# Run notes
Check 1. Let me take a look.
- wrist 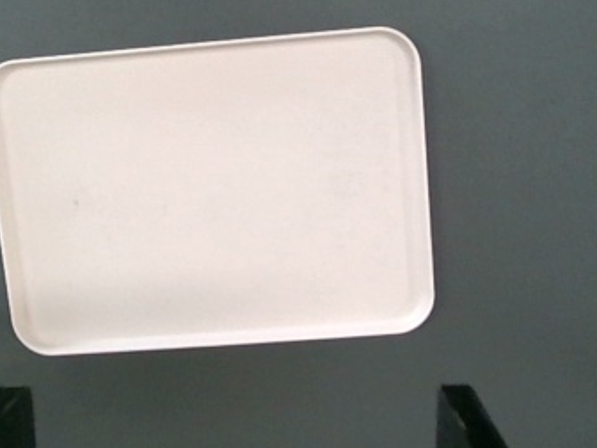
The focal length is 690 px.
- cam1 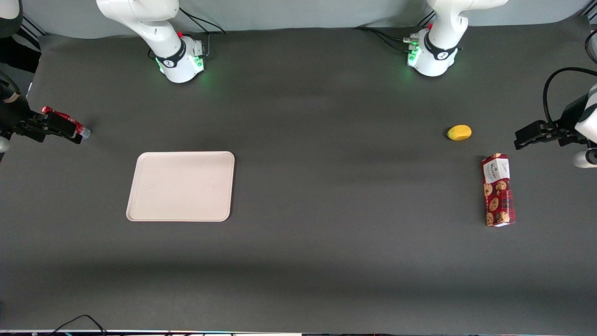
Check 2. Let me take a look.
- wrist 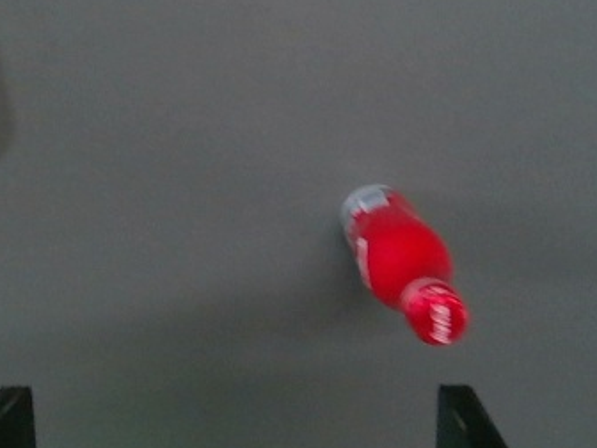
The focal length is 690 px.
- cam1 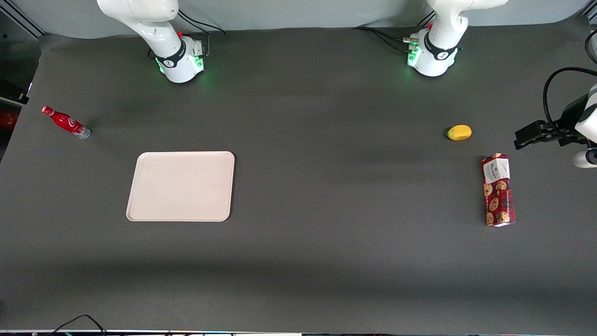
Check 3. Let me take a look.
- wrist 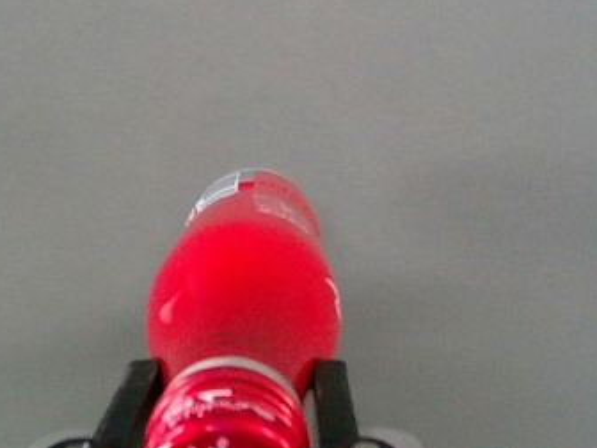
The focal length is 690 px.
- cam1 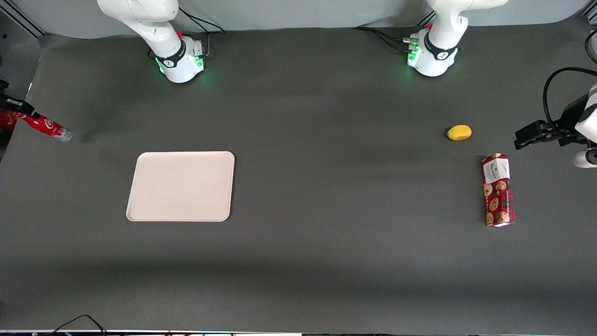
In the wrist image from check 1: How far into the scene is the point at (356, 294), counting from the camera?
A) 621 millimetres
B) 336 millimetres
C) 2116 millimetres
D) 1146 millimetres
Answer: A
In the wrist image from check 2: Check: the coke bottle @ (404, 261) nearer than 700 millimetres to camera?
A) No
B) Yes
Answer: B
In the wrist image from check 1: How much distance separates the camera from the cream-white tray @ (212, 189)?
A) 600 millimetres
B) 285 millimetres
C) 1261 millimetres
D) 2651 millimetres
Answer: A
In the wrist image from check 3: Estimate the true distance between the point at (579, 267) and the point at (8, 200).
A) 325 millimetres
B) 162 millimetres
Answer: A
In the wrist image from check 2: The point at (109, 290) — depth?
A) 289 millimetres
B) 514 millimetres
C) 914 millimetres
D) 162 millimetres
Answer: B
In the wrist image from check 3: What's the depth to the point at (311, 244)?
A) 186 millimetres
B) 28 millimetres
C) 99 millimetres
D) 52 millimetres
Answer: A
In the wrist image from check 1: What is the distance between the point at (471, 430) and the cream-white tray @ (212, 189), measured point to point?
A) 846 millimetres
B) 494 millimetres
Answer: B
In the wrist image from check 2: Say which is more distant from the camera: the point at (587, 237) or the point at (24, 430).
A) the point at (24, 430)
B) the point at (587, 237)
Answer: B
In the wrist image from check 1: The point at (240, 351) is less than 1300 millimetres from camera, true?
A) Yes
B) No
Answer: A
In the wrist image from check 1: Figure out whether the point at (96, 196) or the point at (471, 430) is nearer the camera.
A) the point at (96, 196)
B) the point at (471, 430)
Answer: B
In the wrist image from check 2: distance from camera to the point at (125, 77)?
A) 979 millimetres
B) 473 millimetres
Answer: B
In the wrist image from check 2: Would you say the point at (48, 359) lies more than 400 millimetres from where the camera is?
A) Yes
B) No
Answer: A
